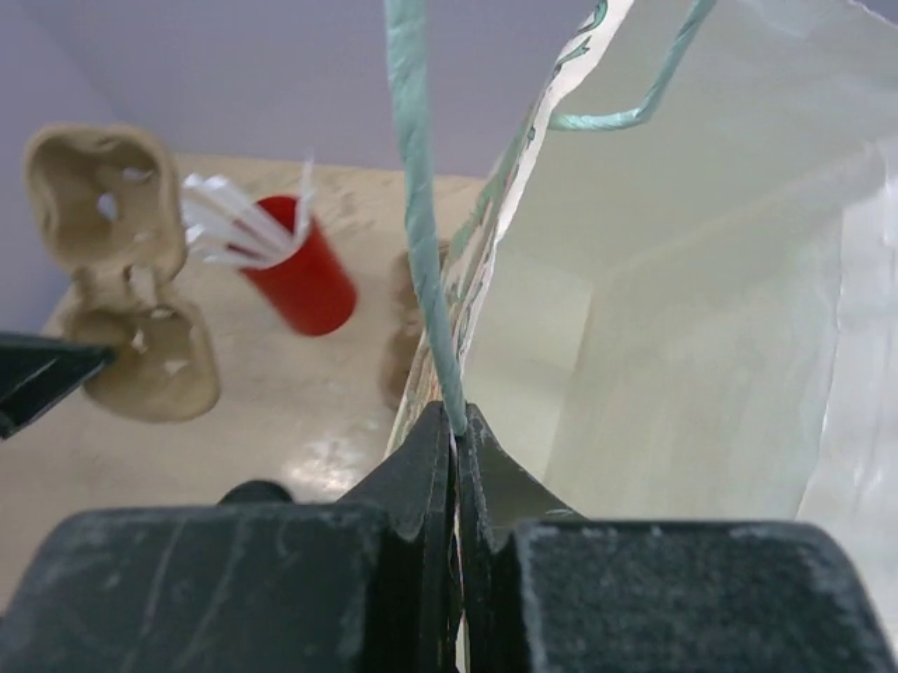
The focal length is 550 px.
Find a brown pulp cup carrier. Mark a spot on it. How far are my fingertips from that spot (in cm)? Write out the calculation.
Where the fingertips would meet: pixel (454, 411), depth ≈ 14.9 cm
Brown pulp cup carrier: pixel (104, 188), depth ≈ 38.2 cm
Ahead = object depth - fingertip depth = 38.2 - 14.9 = 23.3 cm
Right of the fingertips ≈ -24.8 cm
Down from the fingertips ≈ -12.8 cm
Distance = sqrt(ahead^2 + right^2 + down^2) = sqrt(23.3^2 + (-24.8)^2 + (-12.8)^2) = 36.4 cm
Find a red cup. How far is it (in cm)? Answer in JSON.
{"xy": [310, 288], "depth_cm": 64.2}
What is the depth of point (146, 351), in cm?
42.8
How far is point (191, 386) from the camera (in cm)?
42.3
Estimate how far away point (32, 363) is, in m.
0.366
